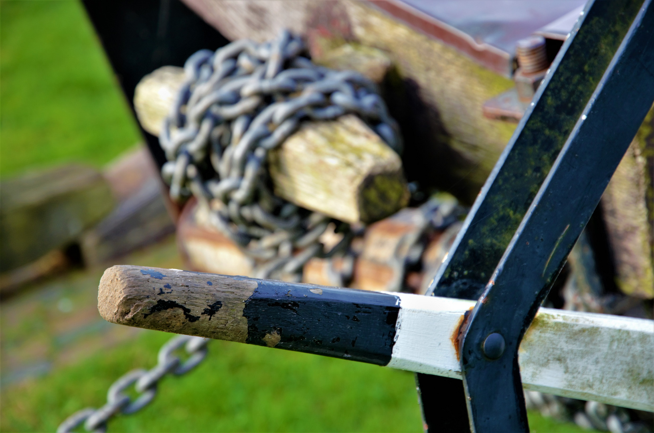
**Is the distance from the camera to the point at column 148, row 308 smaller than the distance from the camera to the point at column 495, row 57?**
Yes.

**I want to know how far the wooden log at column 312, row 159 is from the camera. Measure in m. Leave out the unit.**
1.184

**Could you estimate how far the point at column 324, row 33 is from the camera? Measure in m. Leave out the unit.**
1.446

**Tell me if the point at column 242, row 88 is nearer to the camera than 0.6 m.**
No.

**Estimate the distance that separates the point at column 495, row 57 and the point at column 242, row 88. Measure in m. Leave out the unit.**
0.345

